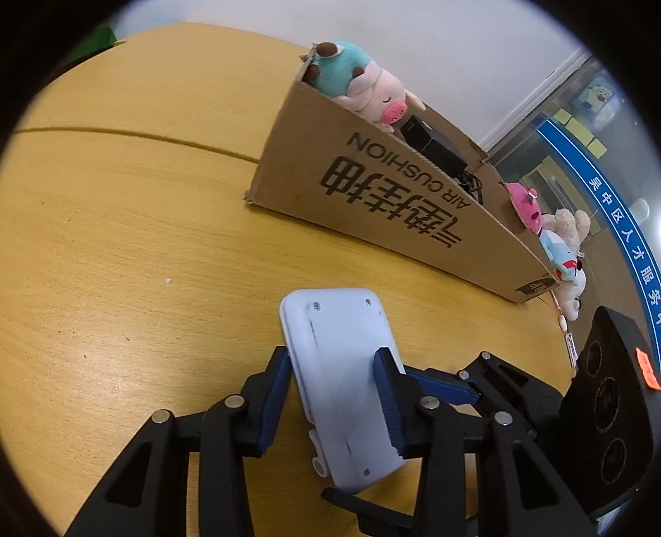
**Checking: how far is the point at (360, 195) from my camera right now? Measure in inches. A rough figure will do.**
6

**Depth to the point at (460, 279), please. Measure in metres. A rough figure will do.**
0.26

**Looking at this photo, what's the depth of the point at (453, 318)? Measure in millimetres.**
222

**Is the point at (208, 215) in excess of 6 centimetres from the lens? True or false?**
True.

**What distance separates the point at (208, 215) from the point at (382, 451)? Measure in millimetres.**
169

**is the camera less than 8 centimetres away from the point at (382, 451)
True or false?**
False.

